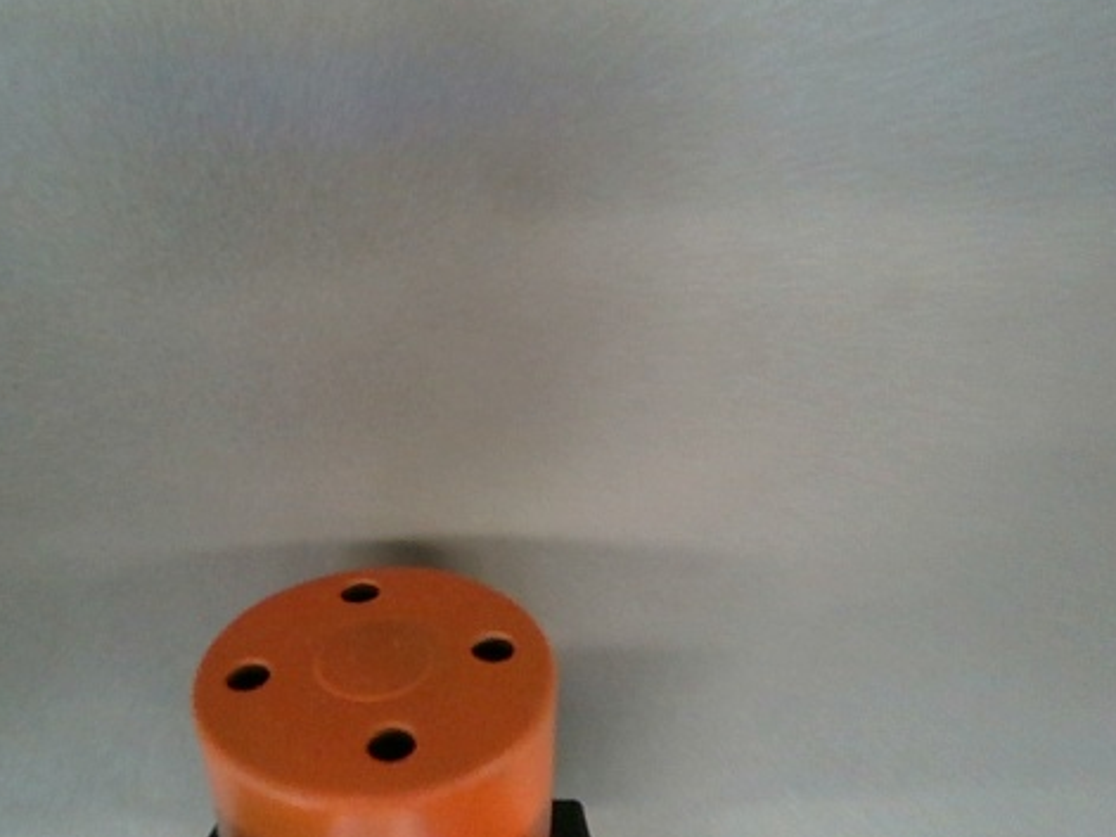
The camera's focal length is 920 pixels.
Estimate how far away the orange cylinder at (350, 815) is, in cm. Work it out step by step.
Physical span ≈ 4.1 cm
Edge pixels: (219, 815), (548, 815)
Apparent span = 548 - 219 = 329 px
Distance = focal length × physical span / apparent span = 920 × 4.1 / 329 = 11.5 cm
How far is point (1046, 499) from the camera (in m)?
0.139
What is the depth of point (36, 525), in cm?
14.4
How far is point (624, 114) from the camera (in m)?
0.112
